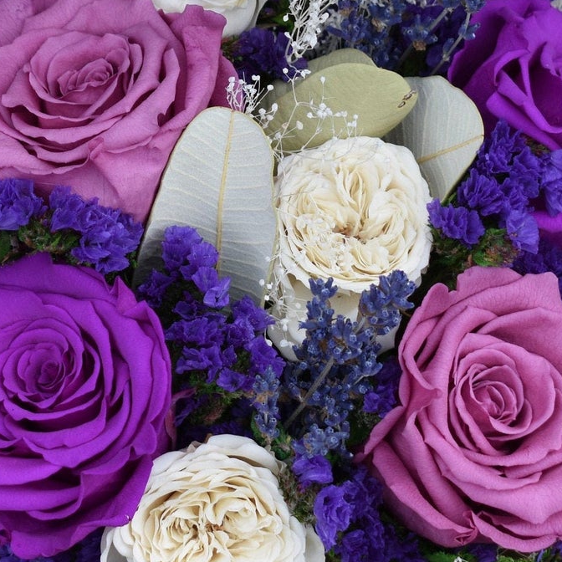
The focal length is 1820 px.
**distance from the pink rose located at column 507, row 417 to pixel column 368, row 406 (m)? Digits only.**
0.030

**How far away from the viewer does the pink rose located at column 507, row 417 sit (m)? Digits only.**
0.389

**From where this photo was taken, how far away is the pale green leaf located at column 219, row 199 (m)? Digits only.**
0.393

